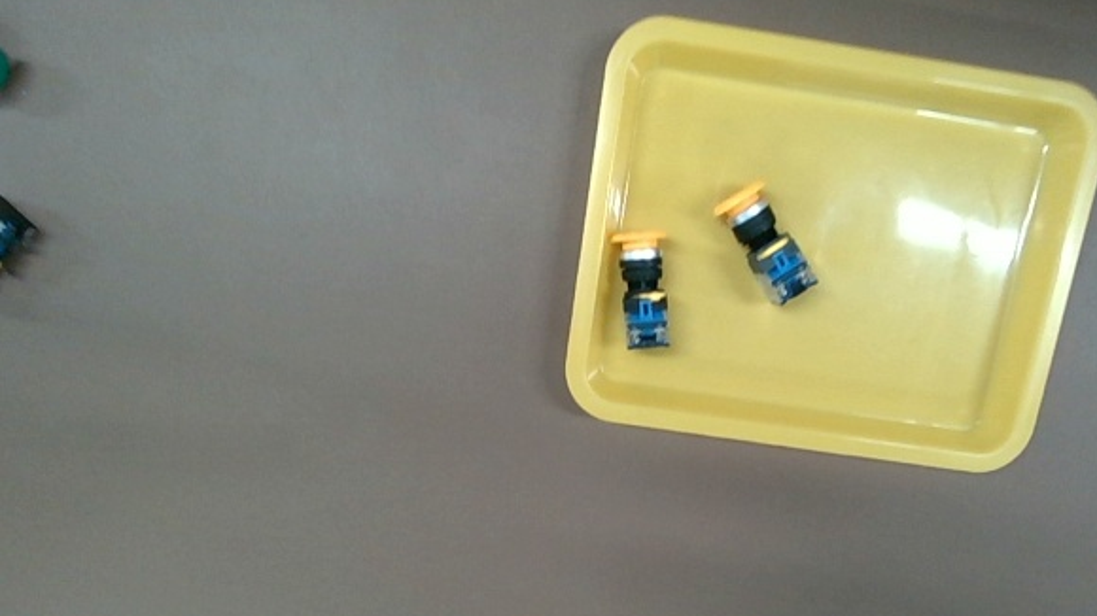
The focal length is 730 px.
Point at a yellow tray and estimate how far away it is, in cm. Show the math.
Position in the image: (935, 184)
Edges: (587, 210), (1067, 287)
Apparent span = √((1067 - 587)² + (287 - 210)²) = 486 px
Actual span ≈ 33.5 cm
Depth = focal length · actual span / apparent span = 730 · 33.5 / 486 = 50.3 cm
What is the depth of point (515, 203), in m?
0.51
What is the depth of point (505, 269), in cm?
51.6
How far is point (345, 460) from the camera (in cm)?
53.9
